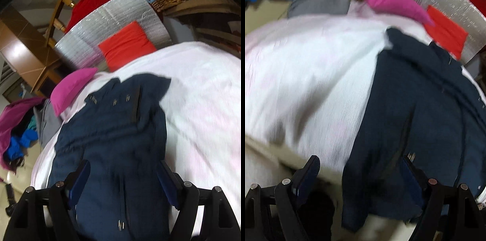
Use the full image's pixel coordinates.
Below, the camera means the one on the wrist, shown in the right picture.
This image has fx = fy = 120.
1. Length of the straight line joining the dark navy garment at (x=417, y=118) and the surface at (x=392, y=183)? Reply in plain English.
Going straight from the dark navy garment at (x=417, y=118) to the surface at (x=392, y=183) covers 4.1 inches.
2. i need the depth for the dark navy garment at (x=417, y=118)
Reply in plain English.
The dark navy garment at (x=417, y=118) lies at roughly 7.0 inches from the camera.
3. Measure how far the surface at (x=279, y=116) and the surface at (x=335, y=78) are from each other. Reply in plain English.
A string stretched from the surface at (x=279, y=116) to the surface at (x=335, y=78) would measure 4.0 inches.
